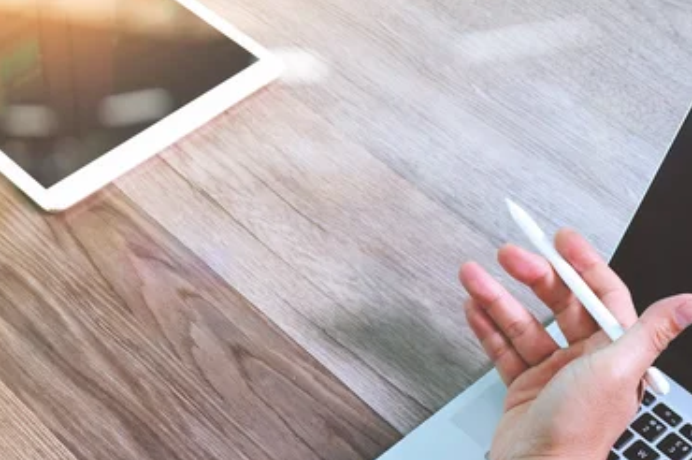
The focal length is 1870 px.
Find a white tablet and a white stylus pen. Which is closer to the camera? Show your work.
White tablet: at (47, 51), depth ≈ 140.9 cm
White stylus pen: at (578, 288), depth ≈ 123.7 cm
Depths: 123.7 < 140.9
Closer to the camera: white stylus pen
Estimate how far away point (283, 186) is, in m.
1.37
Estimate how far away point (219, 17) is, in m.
1.47
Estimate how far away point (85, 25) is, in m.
1.43
